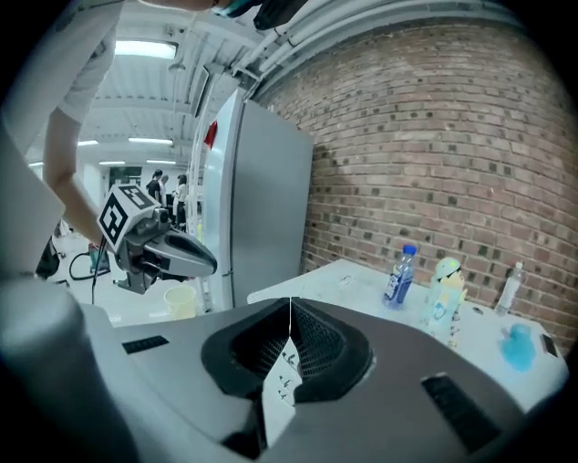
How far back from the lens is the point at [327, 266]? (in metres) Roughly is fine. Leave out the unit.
0.67
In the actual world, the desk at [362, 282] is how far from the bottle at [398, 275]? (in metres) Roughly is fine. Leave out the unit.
0.20
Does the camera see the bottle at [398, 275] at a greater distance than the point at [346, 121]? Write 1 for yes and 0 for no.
0
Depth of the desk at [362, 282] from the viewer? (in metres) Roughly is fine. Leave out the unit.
0.52
